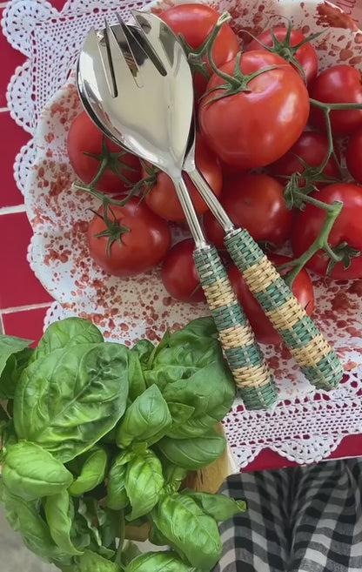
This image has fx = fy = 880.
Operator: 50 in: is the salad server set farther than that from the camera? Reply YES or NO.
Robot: NO
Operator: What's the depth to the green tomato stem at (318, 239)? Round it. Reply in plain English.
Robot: Around 21 in.
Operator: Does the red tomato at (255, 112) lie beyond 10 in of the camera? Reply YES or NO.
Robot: YES
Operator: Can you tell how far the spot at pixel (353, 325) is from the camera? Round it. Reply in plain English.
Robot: About 25 in from the camera.
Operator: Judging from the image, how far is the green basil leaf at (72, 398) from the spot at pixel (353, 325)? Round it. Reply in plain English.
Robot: Just about 9 in.
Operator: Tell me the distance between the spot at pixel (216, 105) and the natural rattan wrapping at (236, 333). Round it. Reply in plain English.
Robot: They're about 6 in apart.
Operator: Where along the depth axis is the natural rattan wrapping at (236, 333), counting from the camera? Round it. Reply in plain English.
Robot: 22 in.
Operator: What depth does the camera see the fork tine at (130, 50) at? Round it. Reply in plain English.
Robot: Roughly 22 in.
